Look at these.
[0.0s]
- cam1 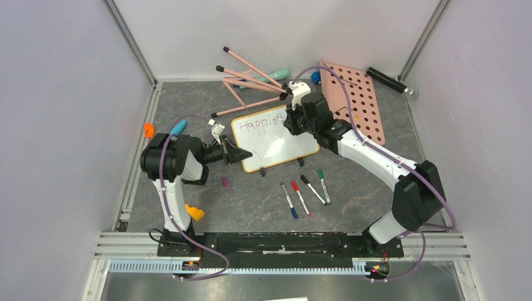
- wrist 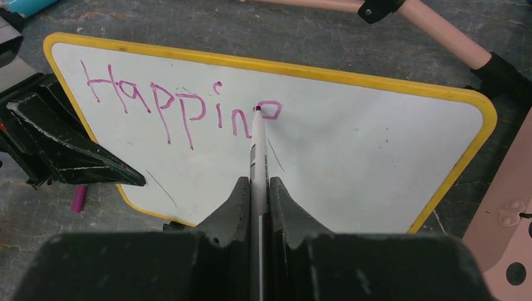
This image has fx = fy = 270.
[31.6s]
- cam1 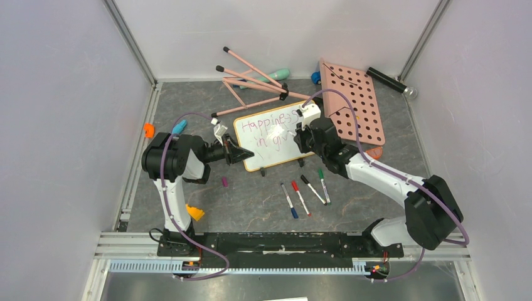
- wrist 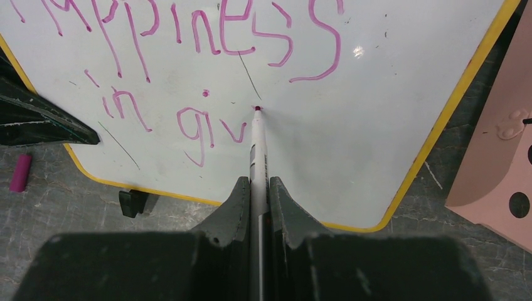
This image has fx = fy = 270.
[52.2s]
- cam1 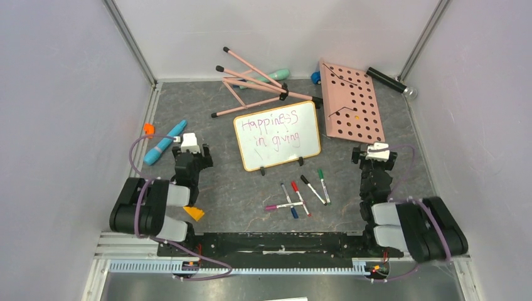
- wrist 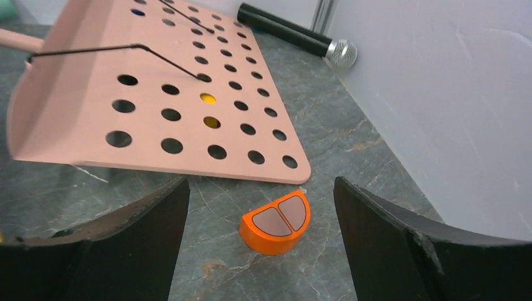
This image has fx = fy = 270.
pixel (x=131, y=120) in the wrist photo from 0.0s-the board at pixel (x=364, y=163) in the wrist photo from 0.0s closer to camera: The board at pixel (x=364, y=163) in the wrist photo from 0.0s.
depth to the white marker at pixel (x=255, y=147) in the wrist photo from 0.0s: 15.1 centimetres.
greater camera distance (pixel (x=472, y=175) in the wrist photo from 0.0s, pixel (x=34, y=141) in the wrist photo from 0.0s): Pixel (x=472, y=175) in the wrist photo from 0.0s.
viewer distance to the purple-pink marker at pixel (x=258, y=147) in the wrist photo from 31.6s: 15.2 centimetres.
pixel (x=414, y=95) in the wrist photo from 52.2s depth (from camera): 36.9 centimetres.
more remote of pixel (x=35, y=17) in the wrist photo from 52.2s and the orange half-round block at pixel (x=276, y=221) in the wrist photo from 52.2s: Pixel (x=35, y=17) in the wrist photo from 52.2s.
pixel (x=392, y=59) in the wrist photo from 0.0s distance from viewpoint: 33.5 centimetres.
